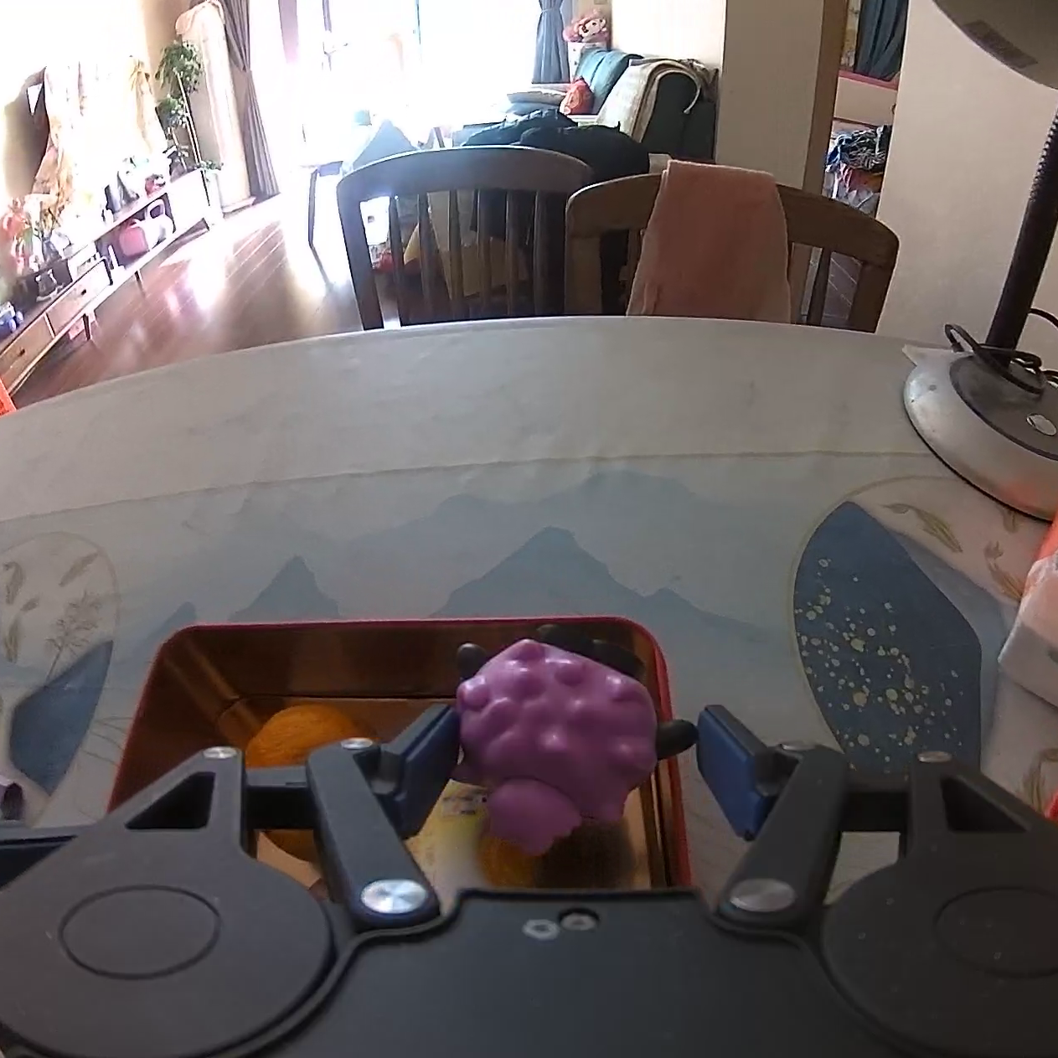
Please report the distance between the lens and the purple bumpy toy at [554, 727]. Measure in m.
0.122 meters
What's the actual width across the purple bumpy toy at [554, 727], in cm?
3.9 centimeters
